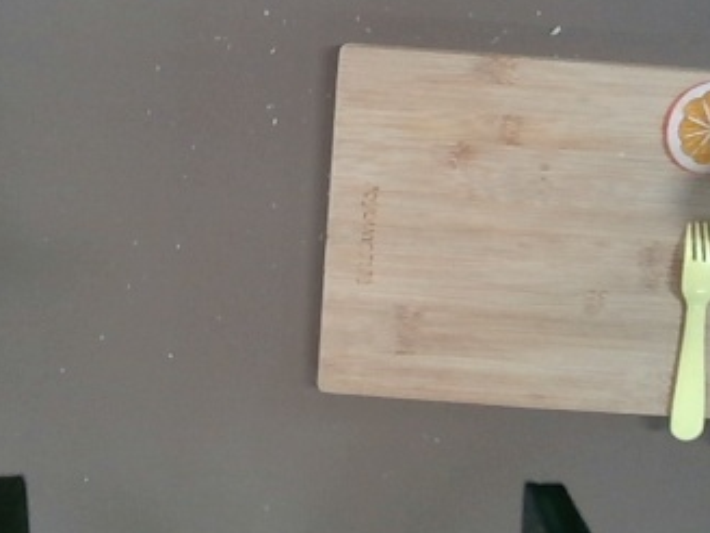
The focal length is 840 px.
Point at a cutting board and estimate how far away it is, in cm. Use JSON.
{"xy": [514, 204], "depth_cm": 53.4}
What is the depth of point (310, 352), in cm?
58.5
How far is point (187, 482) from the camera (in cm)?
62.0
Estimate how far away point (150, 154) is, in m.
0.547
